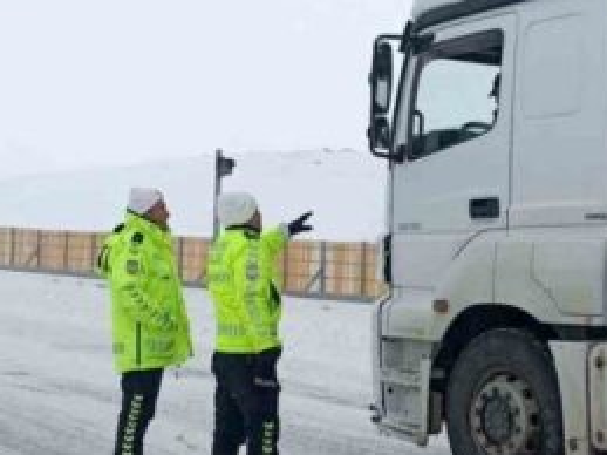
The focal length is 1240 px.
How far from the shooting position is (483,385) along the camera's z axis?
23.1ft

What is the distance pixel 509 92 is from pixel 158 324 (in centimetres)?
239

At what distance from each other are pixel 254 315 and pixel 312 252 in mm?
20926

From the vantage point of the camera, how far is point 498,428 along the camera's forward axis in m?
6.94

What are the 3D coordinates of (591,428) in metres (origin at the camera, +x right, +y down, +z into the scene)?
(1.46, 1.01, 6.25)

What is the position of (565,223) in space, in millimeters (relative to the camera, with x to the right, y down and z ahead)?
(1416, -17, 6617)

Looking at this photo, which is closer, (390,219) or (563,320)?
(563,320)

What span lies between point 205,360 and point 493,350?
25.6 ft

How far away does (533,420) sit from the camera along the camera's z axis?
675 centimetres

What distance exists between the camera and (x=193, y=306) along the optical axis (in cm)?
2261

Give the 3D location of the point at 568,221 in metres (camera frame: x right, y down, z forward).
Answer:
(1.43, -0.03, 6.60)

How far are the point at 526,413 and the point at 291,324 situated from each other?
12484 millimetres

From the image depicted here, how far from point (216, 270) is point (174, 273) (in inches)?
34.9

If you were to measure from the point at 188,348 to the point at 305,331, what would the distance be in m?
10.8

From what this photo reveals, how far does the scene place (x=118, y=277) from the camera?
7.08 m

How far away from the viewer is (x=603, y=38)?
21.2 feet

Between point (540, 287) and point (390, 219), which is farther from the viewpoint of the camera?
point (390, 219)

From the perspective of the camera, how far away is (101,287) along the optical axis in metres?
27.3

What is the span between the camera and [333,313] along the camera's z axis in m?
21.2

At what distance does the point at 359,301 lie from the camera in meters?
24.2
